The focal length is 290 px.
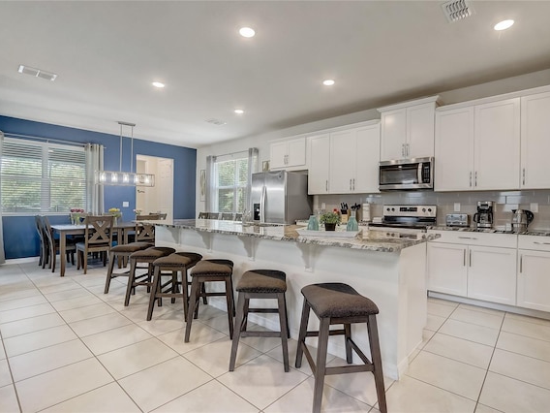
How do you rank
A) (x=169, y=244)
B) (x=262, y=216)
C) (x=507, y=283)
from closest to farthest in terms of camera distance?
(x=507, y=283), (x=169, y=244), (x=262, y=216)

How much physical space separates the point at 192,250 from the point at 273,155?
8.89 feet

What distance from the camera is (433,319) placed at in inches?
112

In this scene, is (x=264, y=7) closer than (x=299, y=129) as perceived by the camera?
Yes

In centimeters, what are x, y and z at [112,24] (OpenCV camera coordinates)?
(-139, -157, 256)

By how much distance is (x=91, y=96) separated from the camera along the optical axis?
4.27 metres

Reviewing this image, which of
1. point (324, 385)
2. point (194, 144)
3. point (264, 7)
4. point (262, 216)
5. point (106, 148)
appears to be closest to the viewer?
point (324, 385)

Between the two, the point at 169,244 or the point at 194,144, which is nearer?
the point at 169,244

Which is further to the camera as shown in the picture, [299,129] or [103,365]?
[299,129]

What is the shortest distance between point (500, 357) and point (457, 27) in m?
2.68

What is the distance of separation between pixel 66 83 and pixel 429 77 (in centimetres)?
455

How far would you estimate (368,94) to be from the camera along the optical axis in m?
3.90

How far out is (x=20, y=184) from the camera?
559cm

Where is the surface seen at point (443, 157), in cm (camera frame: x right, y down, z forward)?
(212, -62, 353)

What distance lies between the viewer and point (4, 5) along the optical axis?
7.78 feet

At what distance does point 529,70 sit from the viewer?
10.1ft

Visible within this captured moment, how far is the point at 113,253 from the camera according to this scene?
11.8 ft

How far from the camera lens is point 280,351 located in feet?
7.26

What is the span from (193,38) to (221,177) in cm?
485

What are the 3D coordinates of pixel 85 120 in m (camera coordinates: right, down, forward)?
(-3.53, -1.61, 5.57)

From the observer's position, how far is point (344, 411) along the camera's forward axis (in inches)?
61.4

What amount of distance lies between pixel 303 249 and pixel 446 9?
2.17 meters

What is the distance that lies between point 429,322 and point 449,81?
2815 millimetres
